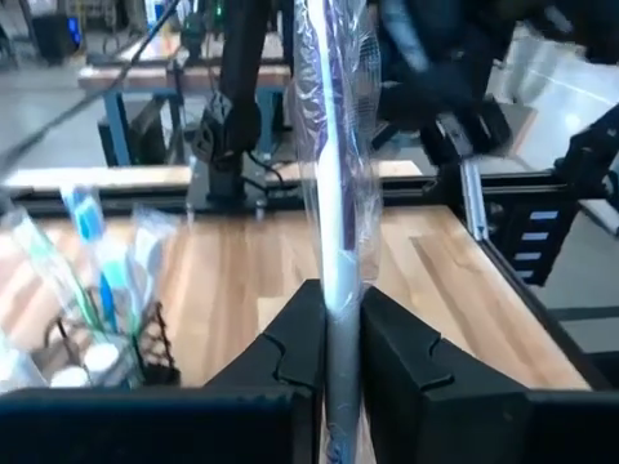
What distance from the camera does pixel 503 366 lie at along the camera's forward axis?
0.415 meters

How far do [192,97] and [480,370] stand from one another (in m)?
1.575

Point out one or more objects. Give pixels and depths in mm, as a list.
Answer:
- wrapped toothbrush (328, 193): 92 mm

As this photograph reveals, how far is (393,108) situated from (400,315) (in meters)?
0.195

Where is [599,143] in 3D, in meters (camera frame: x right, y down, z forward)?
(0.455, -0.139, 0.662)

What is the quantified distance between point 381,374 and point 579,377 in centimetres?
42.6

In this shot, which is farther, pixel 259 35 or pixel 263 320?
pixel 259 35

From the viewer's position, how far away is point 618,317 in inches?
62.73

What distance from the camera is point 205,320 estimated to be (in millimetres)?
459

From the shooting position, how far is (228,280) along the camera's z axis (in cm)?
51.9

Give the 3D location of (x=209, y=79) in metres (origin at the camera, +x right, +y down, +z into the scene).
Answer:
(-0.353, -0.538, 1.463)

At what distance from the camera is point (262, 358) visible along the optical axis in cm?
6.6

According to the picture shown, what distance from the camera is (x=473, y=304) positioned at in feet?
1.610

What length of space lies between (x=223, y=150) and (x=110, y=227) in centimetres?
20.5

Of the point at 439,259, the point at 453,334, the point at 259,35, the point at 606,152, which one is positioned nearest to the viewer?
the point at 453,334

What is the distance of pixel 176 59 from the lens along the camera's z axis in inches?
59.45

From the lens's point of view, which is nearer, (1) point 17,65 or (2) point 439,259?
(2) point 439,259

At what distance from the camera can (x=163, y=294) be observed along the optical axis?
49.1 cm
